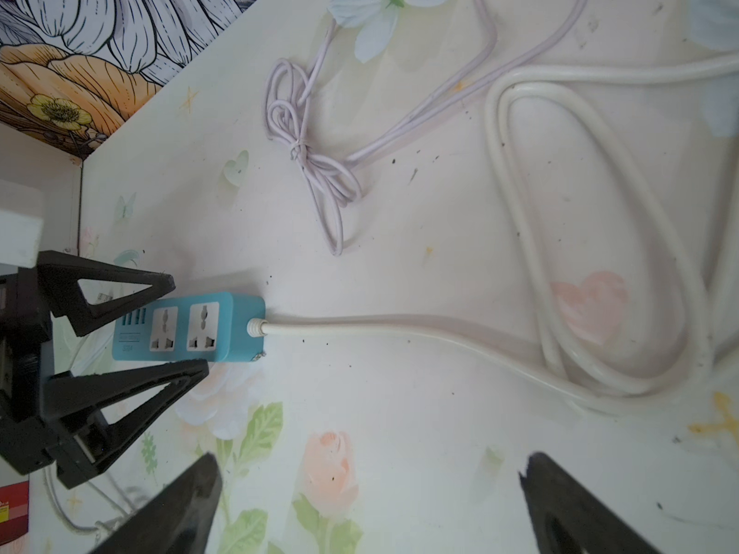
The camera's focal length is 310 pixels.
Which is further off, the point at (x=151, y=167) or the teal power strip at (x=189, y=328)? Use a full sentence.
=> Comparing the teal power strip at (x=189, y=328) and the point at (x=151, y=167), the more distant object is the point at (x=151, y=167).
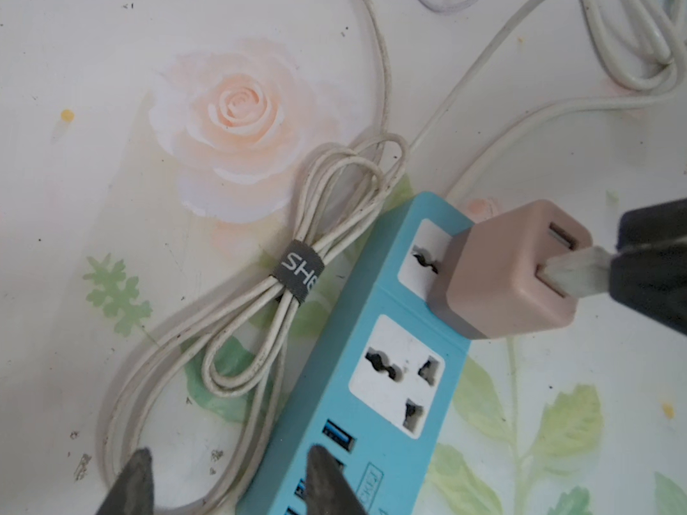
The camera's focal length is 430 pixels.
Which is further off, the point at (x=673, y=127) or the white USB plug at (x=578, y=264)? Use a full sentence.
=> Comparing the white USB plug at (x=578, y=264) and the point at (x=673, y=127), the more distant object is the point at (x=673, y=127).
